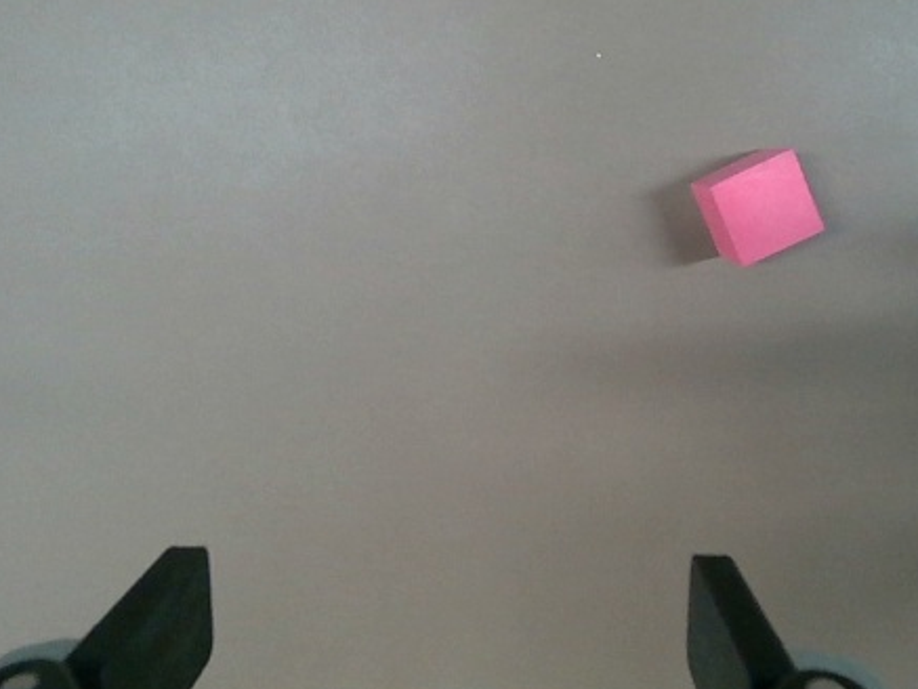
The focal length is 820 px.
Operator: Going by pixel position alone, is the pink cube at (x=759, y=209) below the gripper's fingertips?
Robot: no
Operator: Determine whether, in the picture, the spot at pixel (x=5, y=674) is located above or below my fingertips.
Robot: below
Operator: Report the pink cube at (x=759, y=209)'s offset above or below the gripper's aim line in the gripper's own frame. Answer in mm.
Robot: up: 84
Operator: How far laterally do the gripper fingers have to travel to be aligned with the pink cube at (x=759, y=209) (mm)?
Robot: right: 179
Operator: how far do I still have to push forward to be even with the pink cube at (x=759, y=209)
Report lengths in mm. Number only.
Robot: 381
